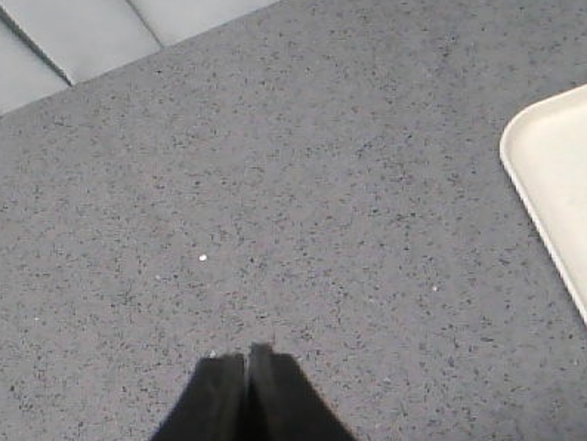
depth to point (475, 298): 17in
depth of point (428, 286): 17in
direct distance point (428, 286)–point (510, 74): 6in
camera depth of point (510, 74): 20in
